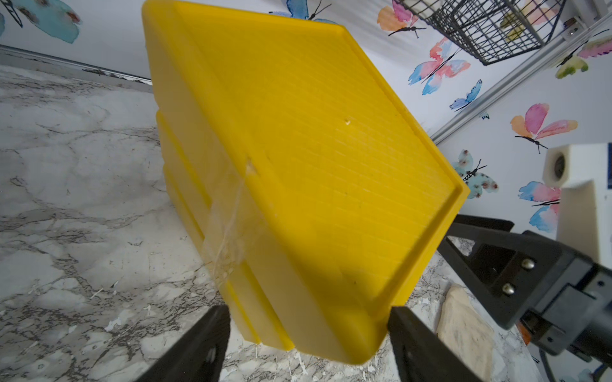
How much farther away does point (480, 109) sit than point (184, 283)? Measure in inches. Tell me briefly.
Estimated 15.2 in.
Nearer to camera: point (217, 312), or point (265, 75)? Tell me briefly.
Point (217, 312) is the nearer one.
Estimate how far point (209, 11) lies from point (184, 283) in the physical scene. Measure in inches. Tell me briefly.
Around 10.0 in, point to point.
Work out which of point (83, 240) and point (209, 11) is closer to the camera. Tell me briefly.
Point (209, 11), by the look of it.
